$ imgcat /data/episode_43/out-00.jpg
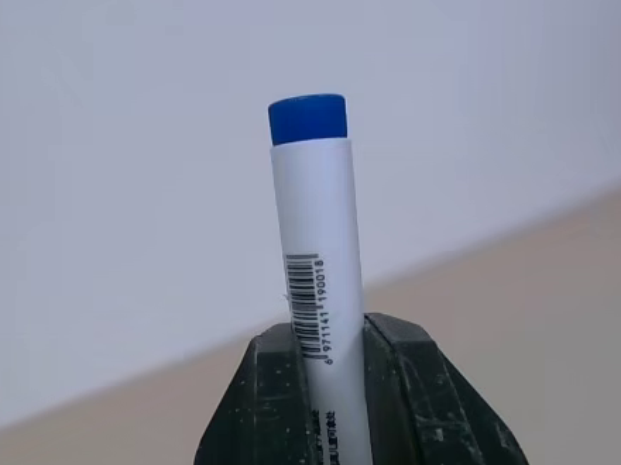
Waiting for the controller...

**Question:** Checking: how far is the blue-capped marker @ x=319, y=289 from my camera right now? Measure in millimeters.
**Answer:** roughly 90 mm

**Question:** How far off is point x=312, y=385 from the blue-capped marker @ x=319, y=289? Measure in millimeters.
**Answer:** roughly 16 mm

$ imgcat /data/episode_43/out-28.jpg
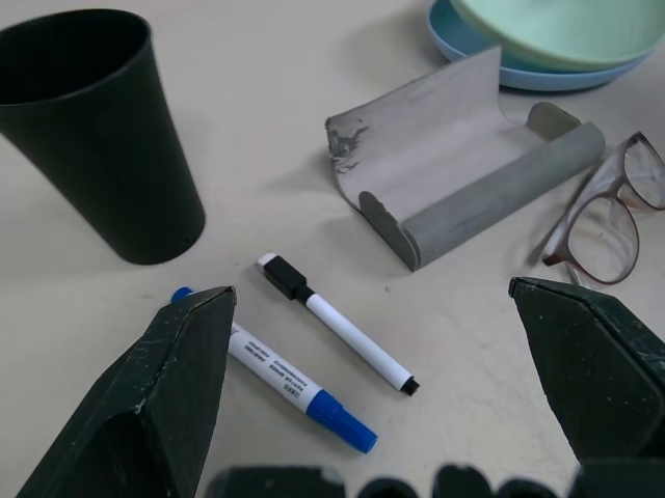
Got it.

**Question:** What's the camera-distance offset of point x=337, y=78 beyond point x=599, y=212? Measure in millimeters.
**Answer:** roughly 109 mm

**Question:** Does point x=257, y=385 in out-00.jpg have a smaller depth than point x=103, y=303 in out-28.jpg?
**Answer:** yes

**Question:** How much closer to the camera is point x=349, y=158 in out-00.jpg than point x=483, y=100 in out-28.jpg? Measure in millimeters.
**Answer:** 201 mm

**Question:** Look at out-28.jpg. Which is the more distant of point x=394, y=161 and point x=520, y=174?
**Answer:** point x=394, y=161

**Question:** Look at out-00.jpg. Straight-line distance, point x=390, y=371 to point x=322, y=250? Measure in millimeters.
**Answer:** roughly 23 mm

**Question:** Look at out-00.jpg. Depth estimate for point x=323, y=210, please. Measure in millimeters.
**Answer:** roughly 89 mm

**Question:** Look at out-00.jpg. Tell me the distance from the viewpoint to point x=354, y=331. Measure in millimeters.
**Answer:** roughly 91 mm

